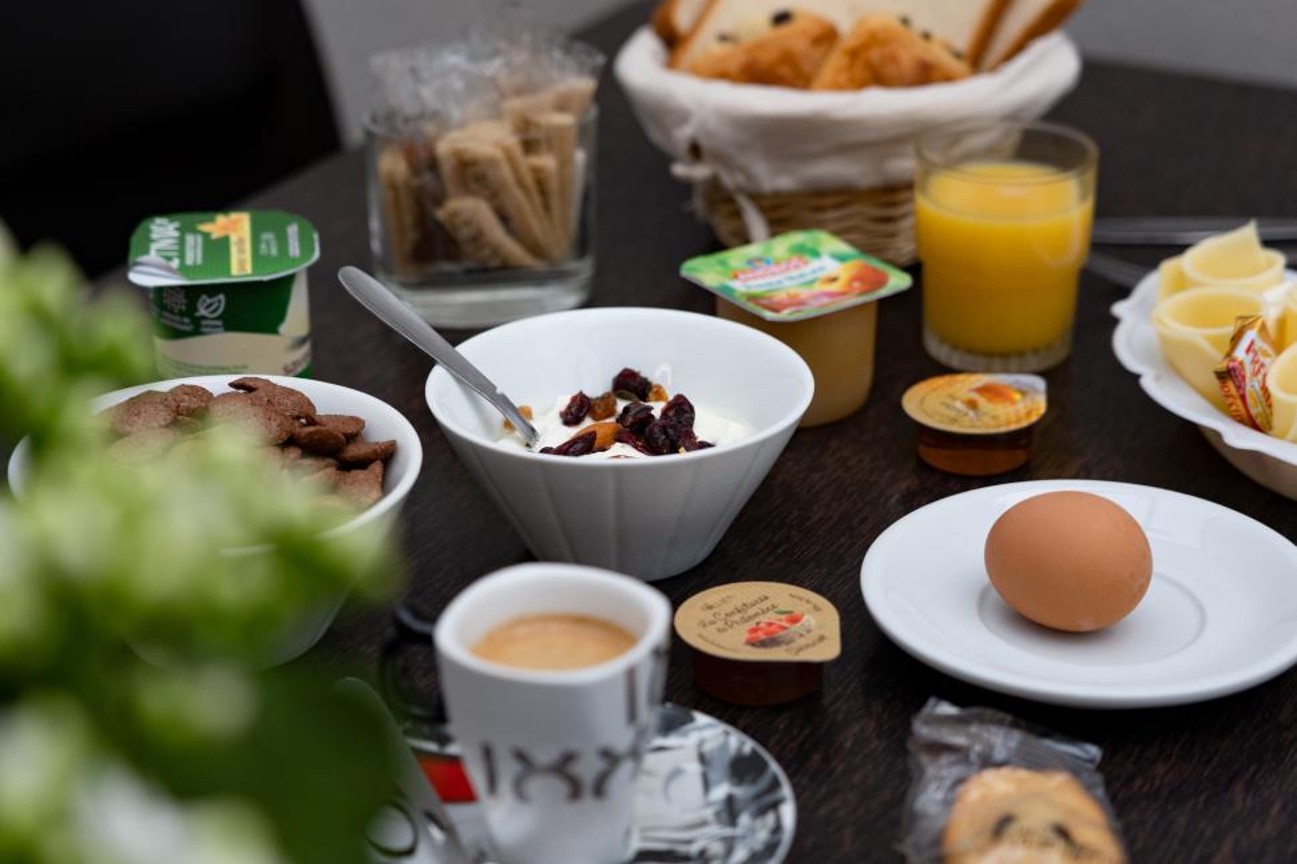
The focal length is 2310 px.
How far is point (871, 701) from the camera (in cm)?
75.3
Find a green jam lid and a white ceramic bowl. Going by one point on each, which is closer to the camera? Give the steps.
Green jam lid: at (796, 276), depth ≈ 92.1 cm
White ceramic bowl: at (325, 403), depth ≈ 81.9 cm
Compare the depths: 81.9 < 92.1
Answer: white ceramic bowl
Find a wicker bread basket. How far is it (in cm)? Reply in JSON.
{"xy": [820, 143], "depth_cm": 99.1}
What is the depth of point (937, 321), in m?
0.98
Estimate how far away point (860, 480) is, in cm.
87.8
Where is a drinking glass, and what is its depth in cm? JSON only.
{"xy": [1003, 241], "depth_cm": 94.5}
